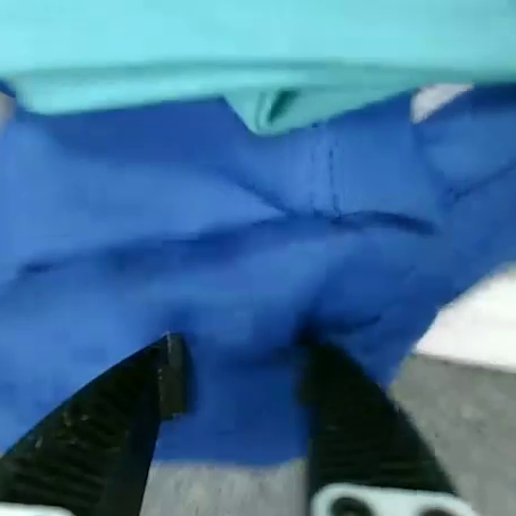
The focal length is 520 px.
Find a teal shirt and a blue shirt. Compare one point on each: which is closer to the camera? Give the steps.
Teal shirt: pixel (228, 47), depth ≈ 10.4 cm
Blue shirt: pixel (194, 262), depth ≈ 12.5 cm
Comparison: 10.4 < 12.5
Closer to the camera: teal shirt
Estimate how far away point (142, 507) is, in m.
0.144
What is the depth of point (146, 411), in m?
0.108
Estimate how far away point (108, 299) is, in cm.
12.8
